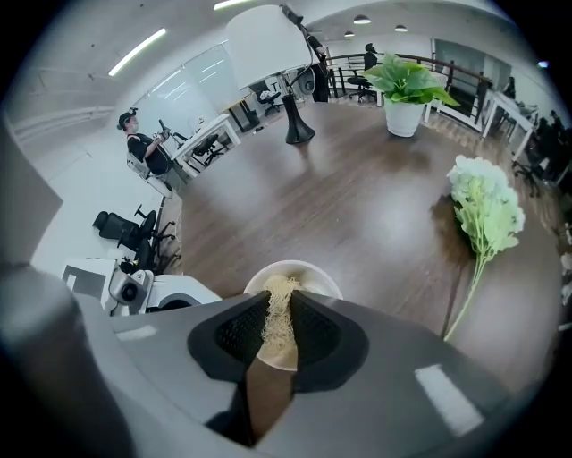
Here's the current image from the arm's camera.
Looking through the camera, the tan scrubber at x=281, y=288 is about 10 cm away.
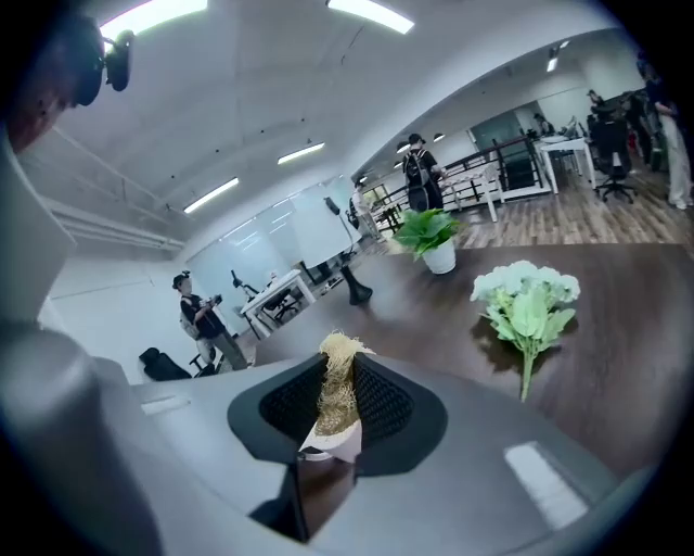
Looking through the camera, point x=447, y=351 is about 25 cm away.
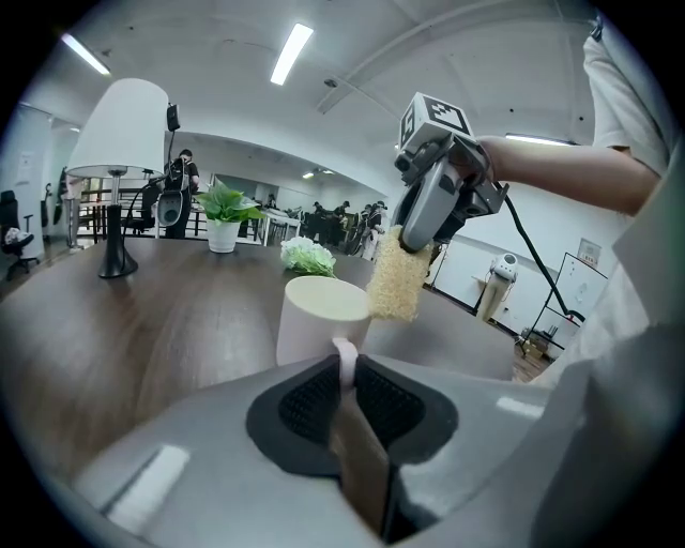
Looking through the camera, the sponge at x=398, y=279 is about 14 cm away.
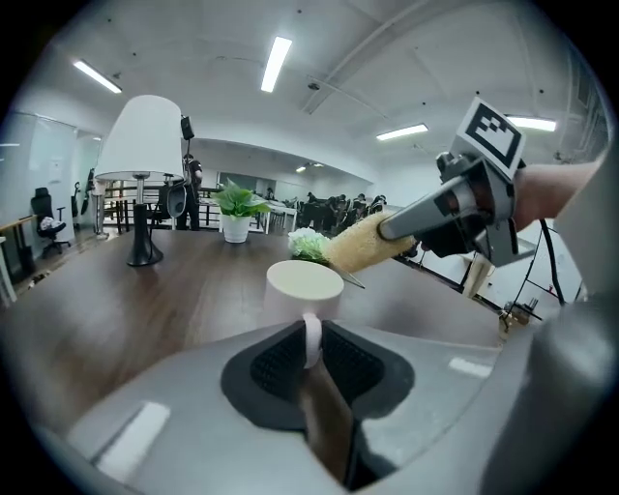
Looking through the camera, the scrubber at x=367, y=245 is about 16 cm away.
